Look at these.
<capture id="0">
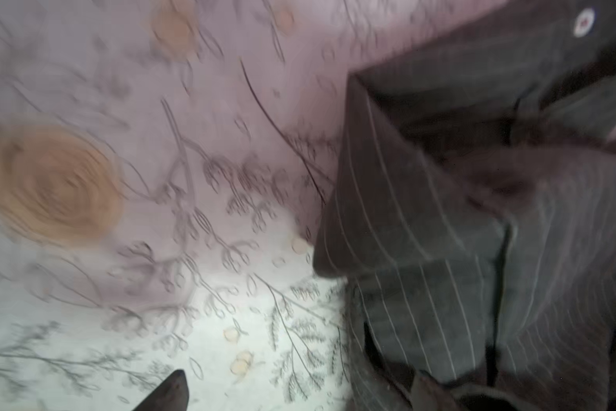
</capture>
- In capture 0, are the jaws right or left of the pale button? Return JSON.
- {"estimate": "left"}
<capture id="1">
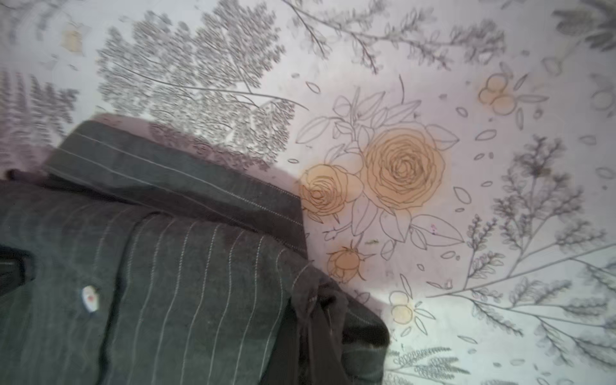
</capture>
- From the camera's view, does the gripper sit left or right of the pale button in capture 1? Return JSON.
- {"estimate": "right"}
